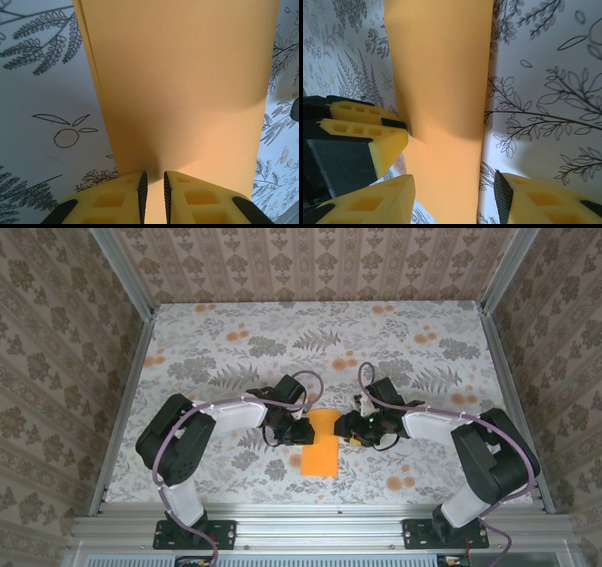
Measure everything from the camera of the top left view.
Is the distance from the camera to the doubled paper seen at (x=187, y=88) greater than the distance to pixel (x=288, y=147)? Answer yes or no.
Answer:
no
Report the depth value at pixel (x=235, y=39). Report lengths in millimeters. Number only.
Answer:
90
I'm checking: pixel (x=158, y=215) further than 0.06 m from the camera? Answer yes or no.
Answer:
yes
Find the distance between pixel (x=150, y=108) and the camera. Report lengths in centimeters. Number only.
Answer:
8.1
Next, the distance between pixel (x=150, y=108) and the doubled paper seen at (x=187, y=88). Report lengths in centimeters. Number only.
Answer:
2.0
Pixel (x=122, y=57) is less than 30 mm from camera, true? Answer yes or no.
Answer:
no
